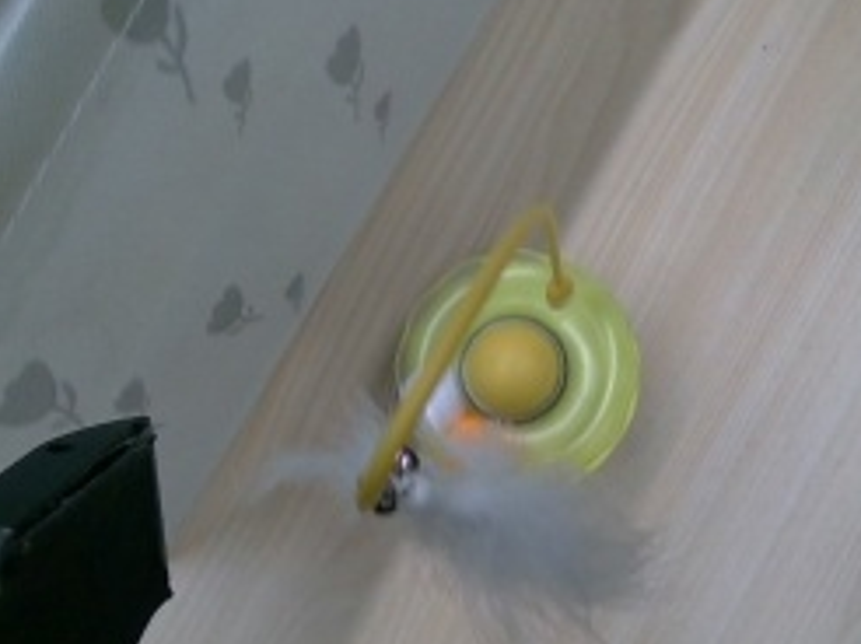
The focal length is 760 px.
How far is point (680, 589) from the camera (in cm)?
30.2
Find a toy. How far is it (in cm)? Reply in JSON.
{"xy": [519, 362], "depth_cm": 27.3}
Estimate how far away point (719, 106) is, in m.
0.32
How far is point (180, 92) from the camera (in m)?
0.18
